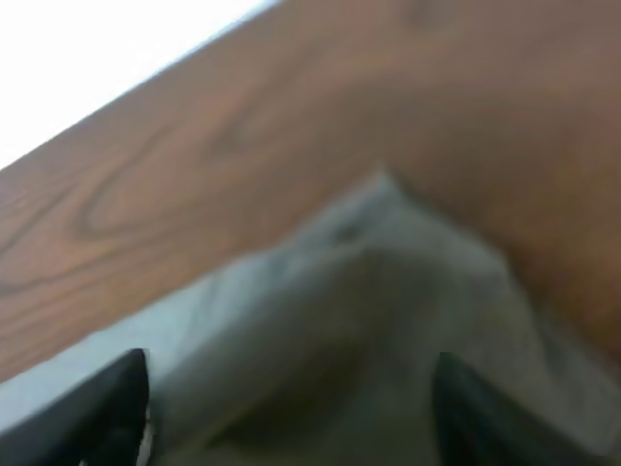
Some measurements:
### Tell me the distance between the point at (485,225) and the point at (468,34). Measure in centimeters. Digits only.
11.2

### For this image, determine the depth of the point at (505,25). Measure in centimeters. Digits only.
21.6

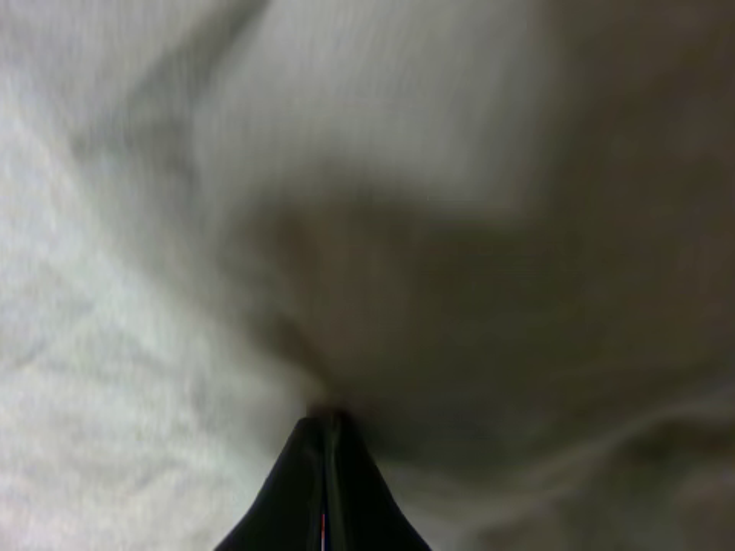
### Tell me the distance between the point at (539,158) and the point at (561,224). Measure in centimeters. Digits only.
1.1

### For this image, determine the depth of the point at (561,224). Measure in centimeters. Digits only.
8.3

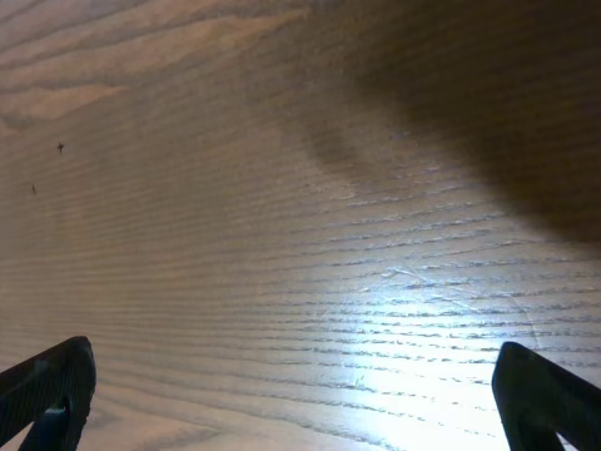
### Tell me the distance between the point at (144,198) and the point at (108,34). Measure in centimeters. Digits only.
8.3

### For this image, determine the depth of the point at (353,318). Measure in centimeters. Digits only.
16.5

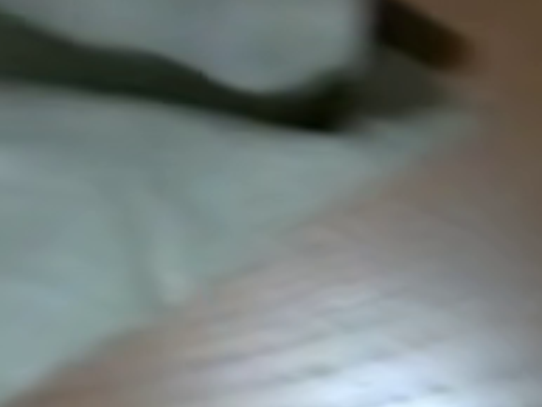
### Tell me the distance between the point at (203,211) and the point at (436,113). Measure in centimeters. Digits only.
5.0

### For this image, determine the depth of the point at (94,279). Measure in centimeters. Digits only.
19.5

